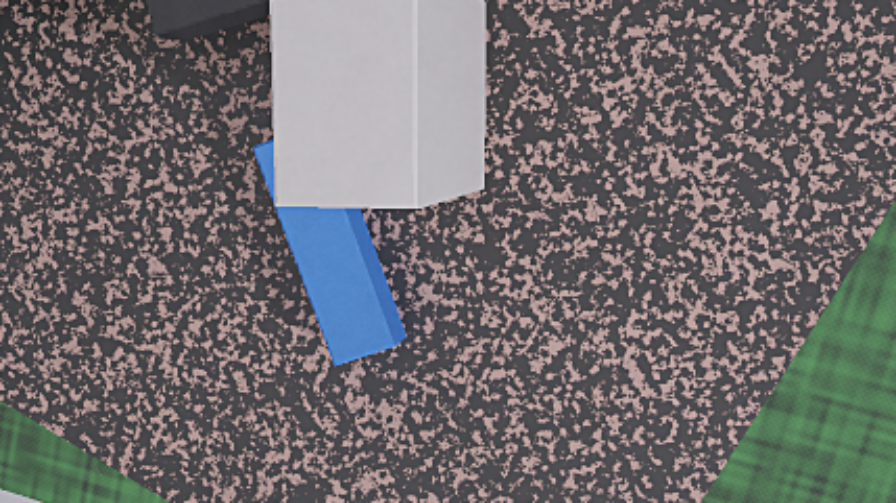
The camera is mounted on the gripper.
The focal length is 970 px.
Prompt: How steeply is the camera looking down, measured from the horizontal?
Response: 77 deg

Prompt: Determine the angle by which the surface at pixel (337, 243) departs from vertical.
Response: 90 deg

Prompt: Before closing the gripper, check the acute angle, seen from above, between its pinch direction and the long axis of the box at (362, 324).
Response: 71 deg

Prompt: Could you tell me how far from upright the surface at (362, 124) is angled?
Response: 90 deg

